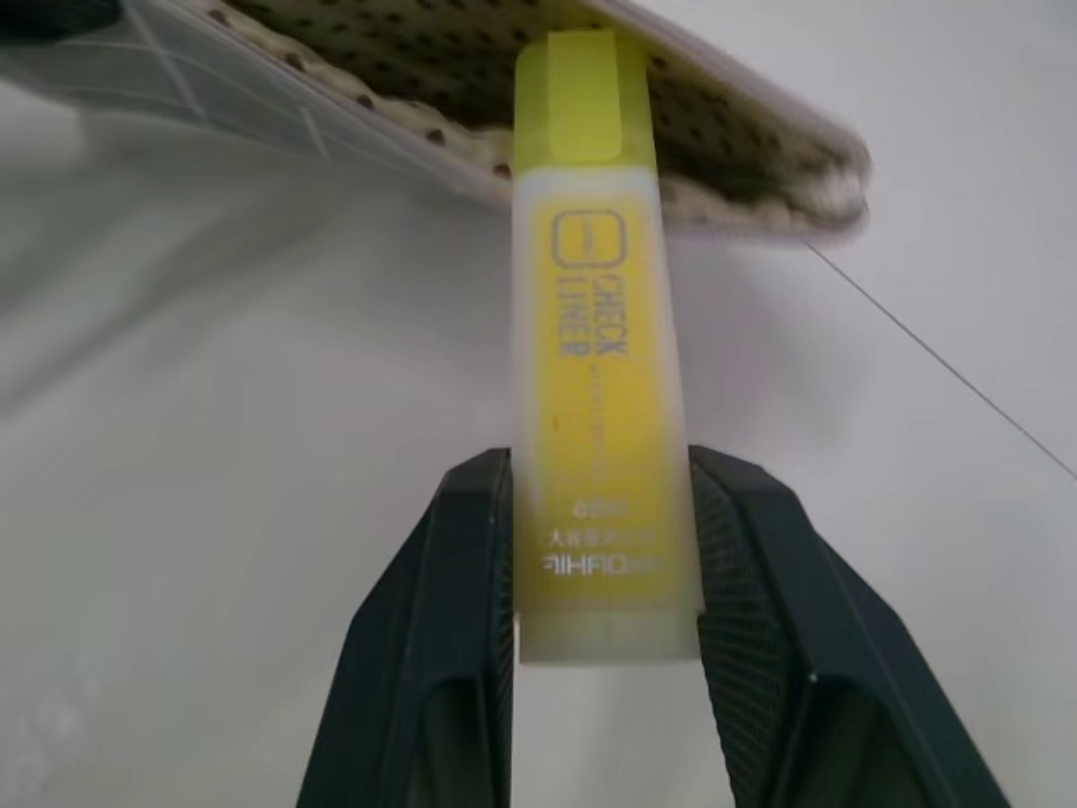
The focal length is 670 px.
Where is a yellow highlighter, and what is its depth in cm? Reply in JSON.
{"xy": [603, 526], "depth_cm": 8.5}
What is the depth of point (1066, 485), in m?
0.222
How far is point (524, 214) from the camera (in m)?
0.106
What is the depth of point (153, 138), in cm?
19.4
